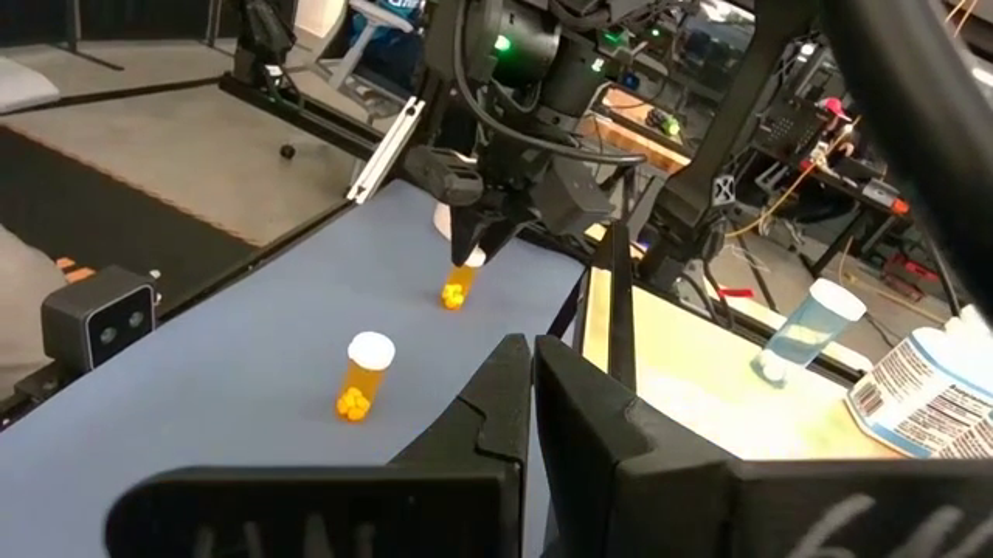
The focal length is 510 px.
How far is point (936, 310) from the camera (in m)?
3.955
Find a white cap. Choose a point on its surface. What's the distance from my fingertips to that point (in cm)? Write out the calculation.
Where the fingertips would meet: pixel (538, 363), depth ≈ 10.9 cm
White cap: pixel (370, 347), depth ≈ 30.8 cm
Ahead = object depth − fingertip depth = 30.8 − 10.9 = 19.9 cm
Right of the fingertips ≈ -8.3 cm
Down from the fingertips ≈ 2.5 cm
Distance = √(ahead² + right² + down²) = √(19.9² + (-8.3)² + 2.5²) = 21.7 cm
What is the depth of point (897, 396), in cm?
26.6
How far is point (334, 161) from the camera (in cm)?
254.5
